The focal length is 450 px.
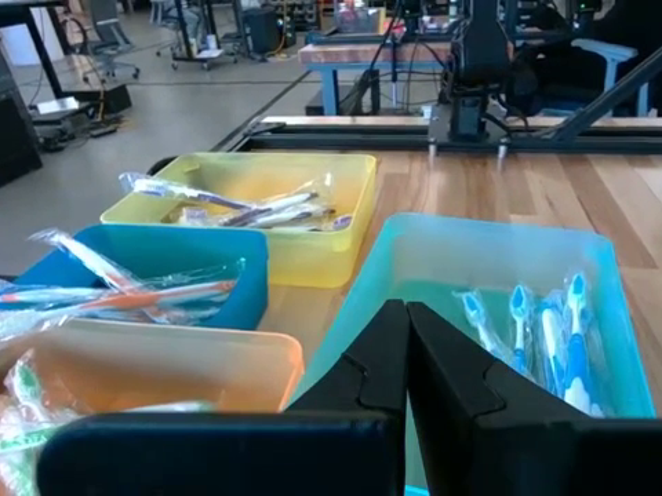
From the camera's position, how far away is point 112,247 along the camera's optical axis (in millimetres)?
455

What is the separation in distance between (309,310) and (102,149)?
3903 millimetres

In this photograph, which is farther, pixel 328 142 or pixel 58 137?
pixel 58 137

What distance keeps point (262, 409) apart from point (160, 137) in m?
3.974

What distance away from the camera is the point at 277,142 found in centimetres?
78.2

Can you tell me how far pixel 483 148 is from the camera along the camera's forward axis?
69.8 cm

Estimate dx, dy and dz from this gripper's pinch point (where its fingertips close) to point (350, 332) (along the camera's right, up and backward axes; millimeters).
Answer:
(-3, -43, -226)

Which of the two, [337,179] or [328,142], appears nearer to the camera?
[337,179]

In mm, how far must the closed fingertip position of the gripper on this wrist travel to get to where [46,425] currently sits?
291

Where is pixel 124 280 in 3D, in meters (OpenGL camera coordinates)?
(-0.173, -0.028, -0.390)

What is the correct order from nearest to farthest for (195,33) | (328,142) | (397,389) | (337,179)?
(397,389) → (337,179) → (328,142) → (195,33)

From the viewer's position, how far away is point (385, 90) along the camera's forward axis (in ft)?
8.544

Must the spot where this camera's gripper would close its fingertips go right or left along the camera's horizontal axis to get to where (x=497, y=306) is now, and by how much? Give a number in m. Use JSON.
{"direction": "right", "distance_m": 0.132}

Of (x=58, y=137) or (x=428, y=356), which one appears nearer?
(x=428, y=356)

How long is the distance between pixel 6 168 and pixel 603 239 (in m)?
4.117

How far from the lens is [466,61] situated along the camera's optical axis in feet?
2.046

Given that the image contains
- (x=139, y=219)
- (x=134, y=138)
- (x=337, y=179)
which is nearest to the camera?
(x=139, y=219)

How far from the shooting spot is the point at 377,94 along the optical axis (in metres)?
2.467

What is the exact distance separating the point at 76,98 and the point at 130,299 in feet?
16.208

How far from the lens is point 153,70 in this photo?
5591mm

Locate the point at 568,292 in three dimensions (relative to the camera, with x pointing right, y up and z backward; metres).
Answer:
(0.196, -0.037, -0.352)

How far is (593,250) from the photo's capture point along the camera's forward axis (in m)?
0.356

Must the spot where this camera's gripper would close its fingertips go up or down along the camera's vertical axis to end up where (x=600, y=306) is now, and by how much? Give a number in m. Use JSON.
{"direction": "down", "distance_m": 0.025}

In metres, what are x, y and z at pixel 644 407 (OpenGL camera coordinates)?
(0.168, -0.085, -0.224)

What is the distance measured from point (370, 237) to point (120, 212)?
0.885ft

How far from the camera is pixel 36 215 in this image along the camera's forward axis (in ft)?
9.270

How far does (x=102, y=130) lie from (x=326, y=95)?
3.106 metres
